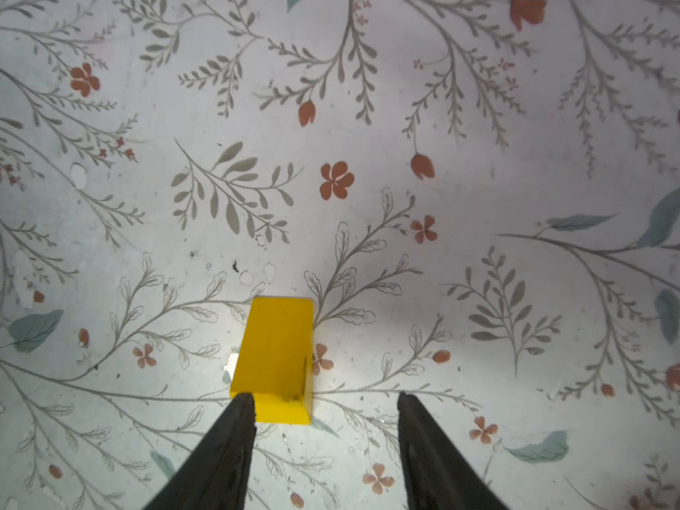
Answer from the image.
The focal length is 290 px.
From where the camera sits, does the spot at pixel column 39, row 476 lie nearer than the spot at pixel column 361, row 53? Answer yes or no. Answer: no
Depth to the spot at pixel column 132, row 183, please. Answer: 13.2 cm
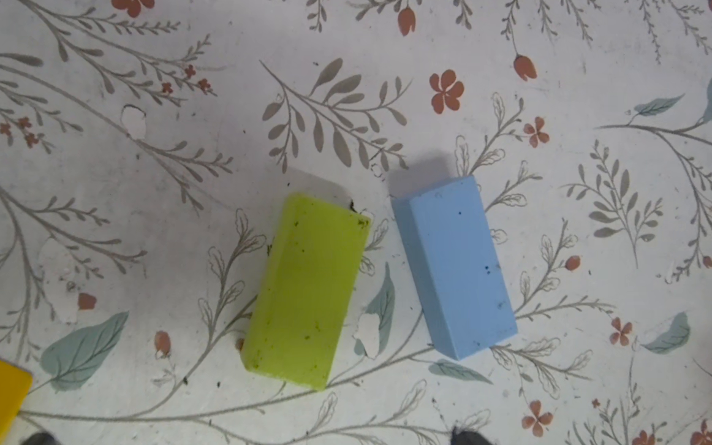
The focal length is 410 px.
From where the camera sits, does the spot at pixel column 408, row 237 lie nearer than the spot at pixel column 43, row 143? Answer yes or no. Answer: no
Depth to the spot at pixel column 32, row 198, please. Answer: 12.1 cm
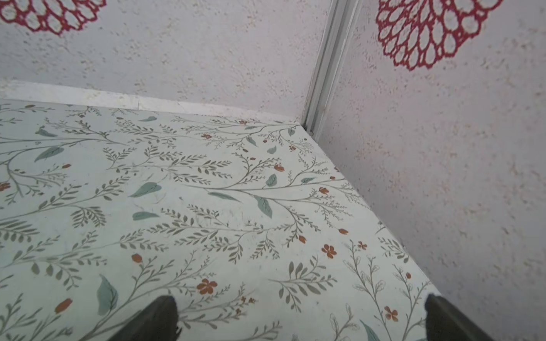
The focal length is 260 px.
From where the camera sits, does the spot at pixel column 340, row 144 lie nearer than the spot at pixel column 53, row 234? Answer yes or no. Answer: no
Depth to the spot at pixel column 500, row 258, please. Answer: 25.9 cm
